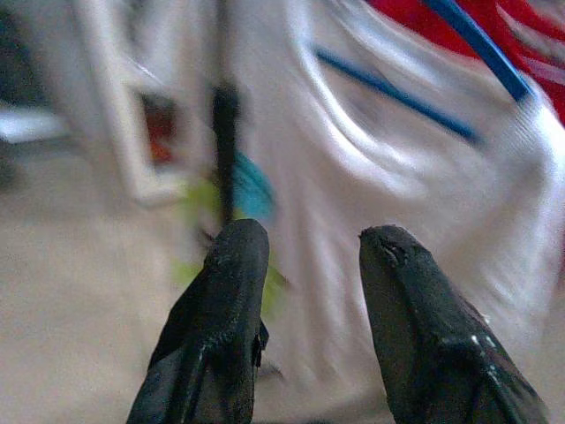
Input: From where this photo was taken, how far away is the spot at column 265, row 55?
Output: From where the picture was taken, the spot at column 265, row 55 is about 10.6 in away.
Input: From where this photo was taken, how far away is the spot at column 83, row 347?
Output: From where the picture was taken, the spot at column 83, row 347 is about 33.4 in away.
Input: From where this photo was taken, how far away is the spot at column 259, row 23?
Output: From where the picture was taken, the spot at column 259, row 23 is about 10.2 in away.
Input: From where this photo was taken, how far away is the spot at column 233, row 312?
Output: From where the picture was taken, the spot at column 233, row 312 is about 2.5 in away.
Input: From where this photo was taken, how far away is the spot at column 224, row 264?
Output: From where the picture was taken, the spot at column 224, row 264 is about 2.9 in away.
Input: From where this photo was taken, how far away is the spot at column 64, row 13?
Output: From where the picture was taken, the spot at column 64, row 13 is about 37.1 in away.
